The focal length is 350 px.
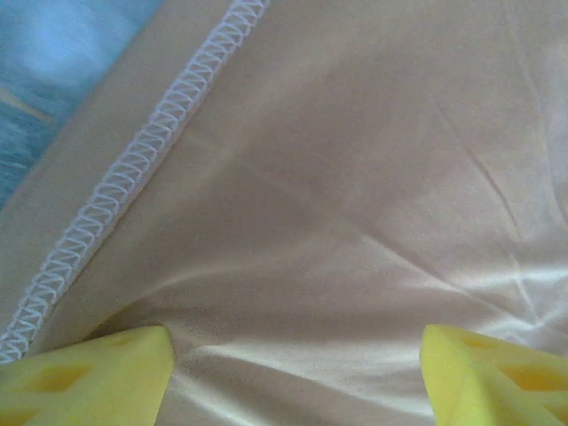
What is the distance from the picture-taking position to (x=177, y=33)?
0.263 ft

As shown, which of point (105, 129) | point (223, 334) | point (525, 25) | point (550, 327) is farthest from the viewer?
point (550, 327)

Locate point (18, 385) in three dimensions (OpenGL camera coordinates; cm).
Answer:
(-4.9, -3.1, -6.2)

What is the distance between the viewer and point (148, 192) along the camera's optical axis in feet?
0.281

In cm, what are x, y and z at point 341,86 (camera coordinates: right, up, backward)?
(1.5, 3.7, -10.0)

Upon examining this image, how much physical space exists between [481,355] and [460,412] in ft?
0.043

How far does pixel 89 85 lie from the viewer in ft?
0.247

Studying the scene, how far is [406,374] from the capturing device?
0.459ft

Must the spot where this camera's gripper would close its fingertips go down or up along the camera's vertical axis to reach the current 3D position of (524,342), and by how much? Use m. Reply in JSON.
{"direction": "down", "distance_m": 0.028}

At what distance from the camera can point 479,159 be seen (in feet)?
0.428

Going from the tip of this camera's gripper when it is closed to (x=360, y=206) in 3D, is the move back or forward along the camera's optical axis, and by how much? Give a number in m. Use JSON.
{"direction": "forward", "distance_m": 0.020}

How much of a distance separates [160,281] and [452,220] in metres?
0.105

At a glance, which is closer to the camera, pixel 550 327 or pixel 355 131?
pixel 355 131

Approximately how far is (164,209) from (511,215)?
0.454ft

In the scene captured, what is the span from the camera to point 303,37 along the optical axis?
9.3 centimetres

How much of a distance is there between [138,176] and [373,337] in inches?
3.83

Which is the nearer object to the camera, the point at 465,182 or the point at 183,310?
the point at 183,310

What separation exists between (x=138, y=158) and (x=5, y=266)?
0.122 feet

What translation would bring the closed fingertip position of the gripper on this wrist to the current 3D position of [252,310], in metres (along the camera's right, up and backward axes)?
(-0.012, 0.006, -0.011)

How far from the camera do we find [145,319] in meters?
0.092

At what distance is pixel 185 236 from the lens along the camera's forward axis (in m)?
0.091

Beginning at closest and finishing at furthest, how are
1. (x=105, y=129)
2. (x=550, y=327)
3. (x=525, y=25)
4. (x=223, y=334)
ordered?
1. (x=105, y=129)
2. (x=223, y=334)
3. (x=525, y=25)
4. (x=550, y=327)

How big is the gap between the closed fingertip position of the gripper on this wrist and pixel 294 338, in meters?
0.021

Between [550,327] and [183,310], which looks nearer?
[183,310]

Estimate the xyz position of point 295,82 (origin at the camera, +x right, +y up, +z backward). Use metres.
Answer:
(0.002, 0.036, -0.095)

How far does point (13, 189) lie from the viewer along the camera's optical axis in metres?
0.074

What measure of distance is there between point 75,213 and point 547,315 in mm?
210
